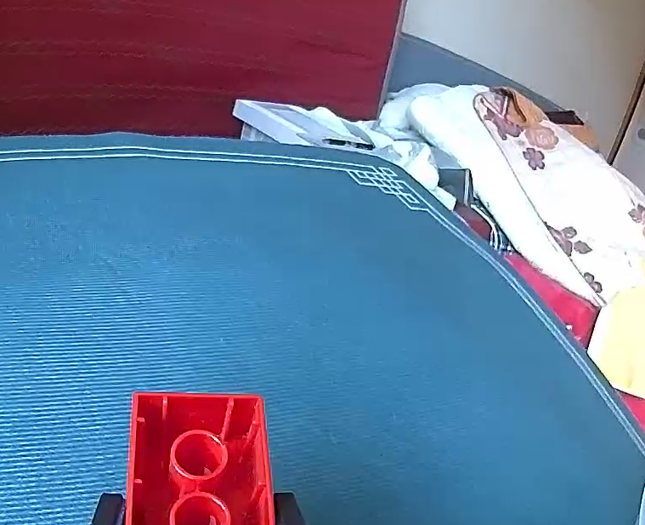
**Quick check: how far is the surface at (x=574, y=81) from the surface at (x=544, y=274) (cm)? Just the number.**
206.8

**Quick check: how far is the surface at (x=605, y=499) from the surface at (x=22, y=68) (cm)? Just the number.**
112.7

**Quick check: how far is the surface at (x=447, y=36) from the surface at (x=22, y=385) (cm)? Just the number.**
216.9

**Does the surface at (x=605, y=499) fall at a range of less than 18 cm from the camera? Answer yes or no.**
no

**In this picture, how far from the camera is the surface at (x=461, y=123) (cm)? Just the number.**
153.0

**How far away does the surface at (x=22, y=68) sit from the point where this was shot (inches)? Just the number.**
35.2

